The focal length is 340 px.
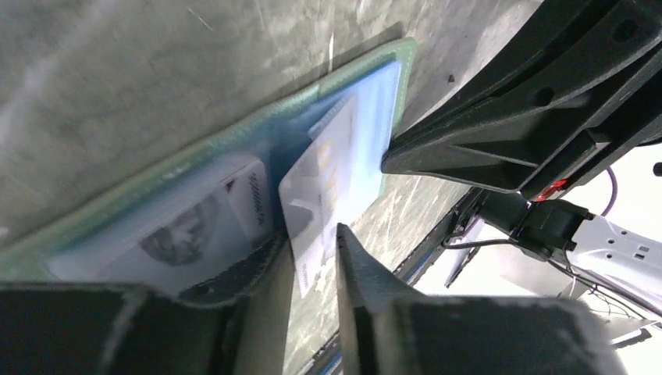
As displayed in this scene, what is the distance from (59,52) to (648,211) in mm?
882

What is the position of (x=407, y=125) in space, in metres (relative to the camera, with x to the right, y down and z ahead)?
(0.047, -0.039, 0.207)

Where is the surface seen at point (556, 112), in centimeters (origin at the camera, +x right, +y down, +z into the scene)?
(10.7, -3.7, 15.7)

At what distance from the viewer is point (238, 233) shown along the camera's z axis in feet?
0.410

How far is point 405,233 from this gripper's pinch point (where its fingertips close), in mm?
199

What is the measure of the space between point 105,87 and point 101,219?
3.5cm

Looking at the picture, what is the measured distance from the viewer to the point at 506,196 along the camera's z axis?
507mm

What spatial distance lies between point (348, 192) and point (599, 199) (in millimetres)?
753

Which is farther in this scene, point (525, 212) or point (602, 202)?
point (602, 202)

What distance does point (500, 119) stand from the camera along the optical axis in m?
0.151

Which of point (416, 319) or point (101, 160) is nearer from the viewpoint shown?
point (416, 319)

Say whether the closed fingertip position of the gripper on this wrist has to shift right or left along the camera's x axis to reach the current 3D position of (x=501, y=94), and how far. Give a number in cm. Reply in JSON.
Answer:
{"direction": "right", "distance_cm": 8.7}

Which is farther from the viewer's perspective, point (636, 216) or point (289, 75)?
point (636, 216)

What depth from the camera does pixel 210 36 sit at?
0.086m

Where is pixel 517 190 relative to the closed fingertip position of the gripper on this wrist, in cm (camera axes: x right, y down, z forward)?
(11.1, -1.7, 3.8)

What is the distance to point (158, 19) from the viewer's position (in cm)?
7.5

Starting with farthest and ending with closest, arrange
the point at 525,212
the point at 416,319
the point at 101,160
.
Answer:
1. the point at 525,212
2. the point at 101,160
3. the point at 416,319

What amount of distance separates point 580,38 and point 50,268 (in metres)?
0.202

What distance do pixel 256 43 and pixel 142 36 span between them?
32 mm

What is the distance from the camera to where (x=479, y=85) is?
6.42 inches

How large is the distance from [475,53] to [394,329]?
0.787 feet

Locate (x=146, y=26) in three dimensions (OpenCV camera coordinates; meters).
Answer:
(-0.041, -0.036, 0.074)

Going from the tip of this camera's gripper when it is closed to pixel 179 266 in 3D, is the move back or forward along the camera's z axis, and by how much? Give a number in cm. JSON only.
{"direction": "back", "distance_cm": 3.9}

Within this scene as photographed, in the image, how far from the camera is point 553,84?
13.8 centimetres

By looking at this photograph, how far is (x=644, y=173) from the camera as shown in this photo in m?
0.616

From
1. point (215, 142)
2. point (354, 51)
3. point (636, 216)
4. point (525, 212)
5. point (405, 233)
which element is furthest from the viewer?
point (636, 216)

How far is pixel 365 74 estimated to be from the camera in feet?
0.454
